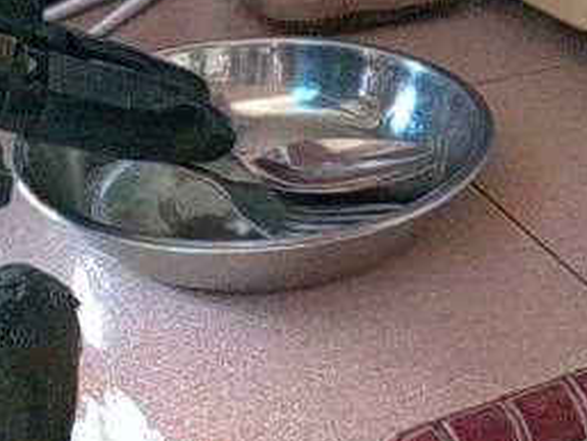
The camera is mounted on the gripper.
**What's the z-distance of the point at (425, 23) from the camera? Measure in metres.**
0.473 metres or so.

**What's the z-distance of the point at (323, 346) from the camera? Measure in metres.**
0.264 metres or so.

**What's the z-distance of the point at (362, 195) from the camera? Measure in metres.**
0.318 metres or so.

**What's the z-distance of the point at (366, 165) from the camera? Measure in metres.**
0.338 metres or so.

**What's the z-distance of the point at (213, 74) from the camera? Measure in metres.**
0.377 metres or so.

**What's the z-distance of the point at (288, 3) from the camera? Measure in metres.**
0.452 metres or so.

